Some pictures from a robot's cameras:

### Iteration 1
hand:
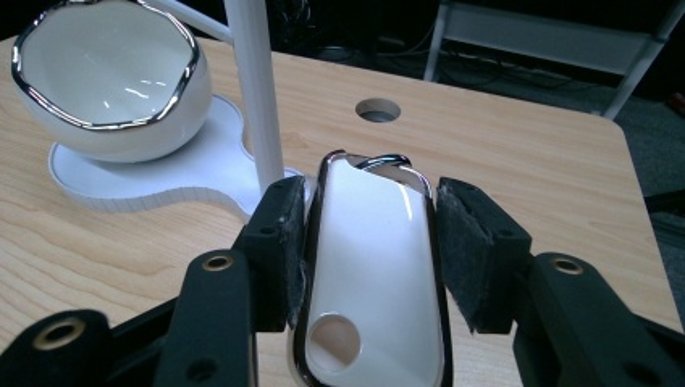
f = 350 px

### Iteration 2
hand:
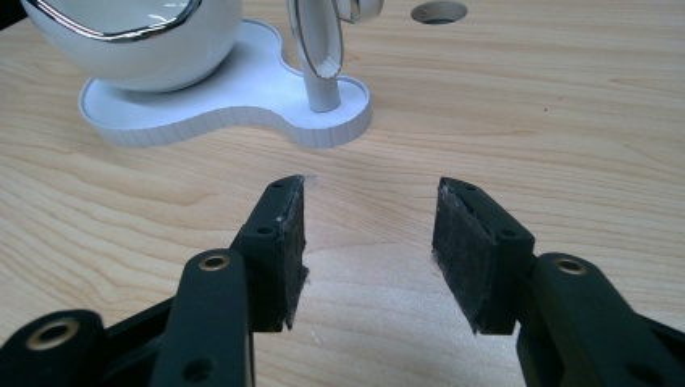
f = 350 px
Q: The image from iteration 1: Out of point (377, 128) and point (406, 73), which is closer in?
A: Point (377, 128), it seems.
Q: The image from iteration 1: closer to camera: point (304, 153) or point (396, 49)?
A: It looks like point (304, 153) is nearer.
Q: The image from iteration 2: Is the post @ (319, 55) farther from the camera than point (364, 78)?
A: Nope
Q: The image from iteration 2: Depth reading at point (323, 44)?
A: Maybe 164 mm.
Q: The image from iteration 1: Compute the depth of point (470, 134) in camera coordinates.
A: Looks like 356 mm.
